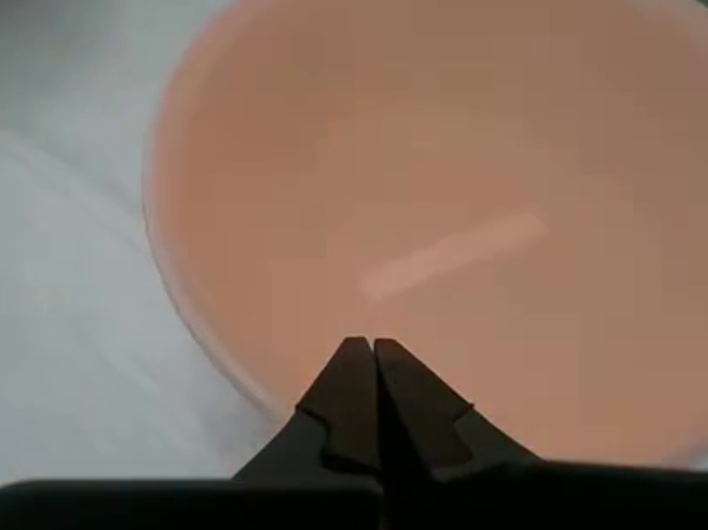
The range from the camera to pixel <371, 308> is 20 centimeters.
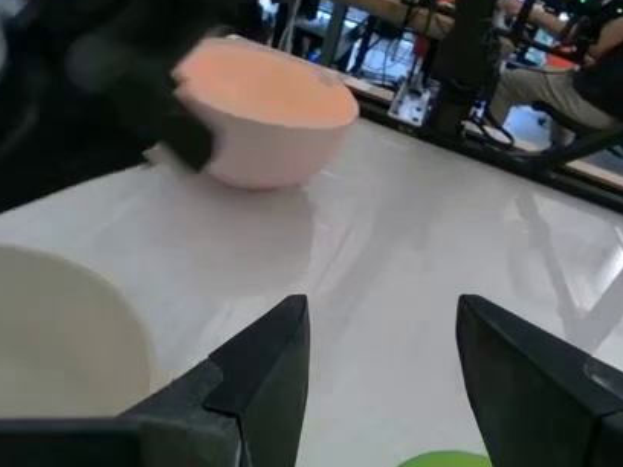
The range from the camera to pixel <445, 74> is 65 centimeters.
